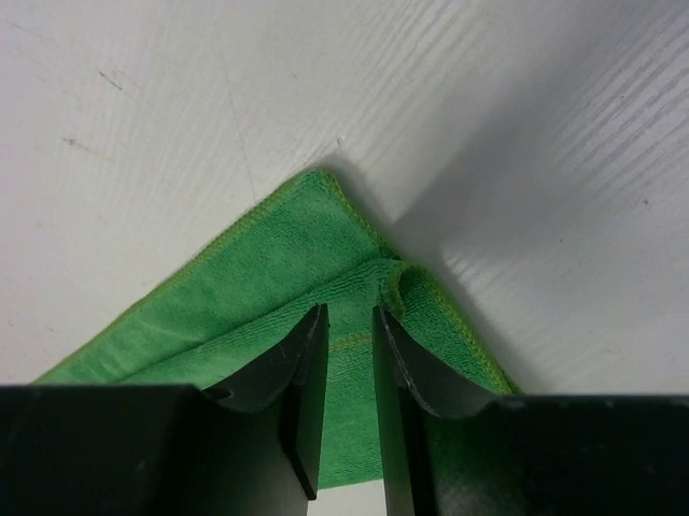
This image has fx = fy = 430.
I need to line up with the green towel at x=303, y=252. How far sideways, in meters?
0.019 m to the left
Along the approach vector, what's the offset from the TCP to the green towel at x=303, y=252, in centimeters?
Around 3.3 cm
